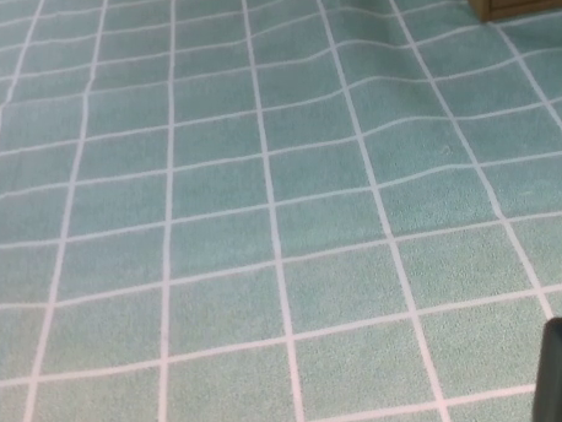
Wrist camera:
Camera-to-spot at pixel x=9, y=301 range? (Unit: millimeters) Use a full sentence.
The distance between the camera and the spot at pixel x=9, y=301 comes out to 283 mm.
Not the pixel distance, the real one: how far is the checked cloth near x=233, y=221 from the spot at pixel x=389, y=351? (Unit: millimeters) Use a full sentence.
The straight-line distance between the checked cloth near x=233, y=221 and the spot at pixel x=389, y=351 is 89 mm.
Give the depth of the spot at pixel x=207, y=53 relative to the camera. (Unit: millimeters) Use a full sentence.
The spot at pixel x=207, y=53 lies at roughly 396 mm from the camera.
